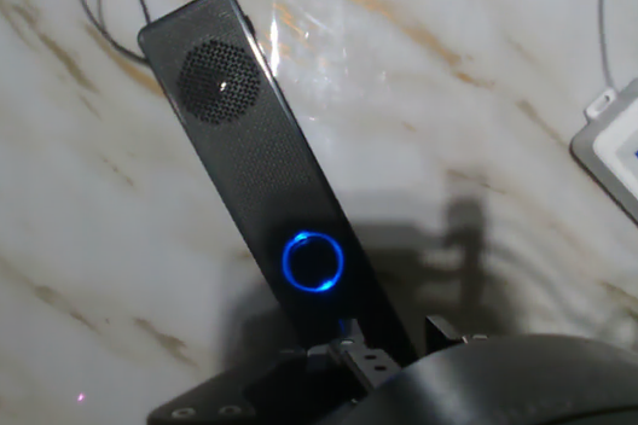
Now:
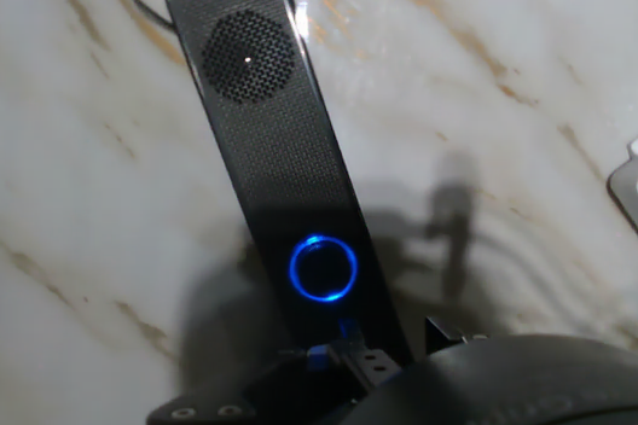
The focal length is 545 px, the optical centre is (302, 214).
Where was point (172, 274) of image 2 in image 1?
[181, 287]
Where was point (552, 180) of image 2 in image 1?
[518, 152]
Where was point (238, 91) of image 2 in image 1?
[214, 113]
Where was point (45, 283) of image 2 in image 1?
[68, 310]
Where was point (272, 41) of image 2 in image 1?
[237, 65]
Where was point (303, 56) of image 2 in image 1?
[267, 74]
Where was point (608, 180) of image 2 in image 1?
[570, 145]
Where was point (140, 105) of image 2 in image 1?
[132, 138]
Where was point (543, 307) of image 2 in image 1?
[528, 271]
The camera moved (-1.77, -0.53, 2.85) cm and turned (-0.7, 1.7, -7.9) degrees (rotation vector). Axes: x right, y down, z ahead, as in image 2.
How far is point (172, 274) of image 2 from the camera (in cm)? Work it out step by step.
Match in image 1: (181, 287)
Lens distortion: small
Without the rotation = (181, 287) rotated by (0.7, -1.7, 7.9) degrees = (156, 262)
Disparity in x = 156 − 172 = -16 px
Pixels from centre = 156 − 302 = -146 px
Depth = (focal length × move right − pixels from centre × move ahead) / disparity = (545 × (-1.77) − (-146) × 2.85) / (-16) = (-964.65 − (-416.1)) / (-16) = -548.55 / (-16) = 34.3 cm
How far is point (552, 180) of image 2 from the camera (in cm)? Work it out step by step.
Match in image 1: (518, 152)
Lens distortion: small
Without the rotation = (518, 152) rotated by (0.7, -1.7, 7.9) degrees = (507, 175)
Disparity in x = 507 − 552 = -45 px
Pixels from centre = 507 − 302 = 205 px
Depth = (focal length × move right − pixels from centre × move ahead) / disparity = (545 × (-1.77) − 205 × 2.85) / (-45) = (-964.65 − 584.25) / (-45) = -1548.9 / (-45) = 34.4 cm
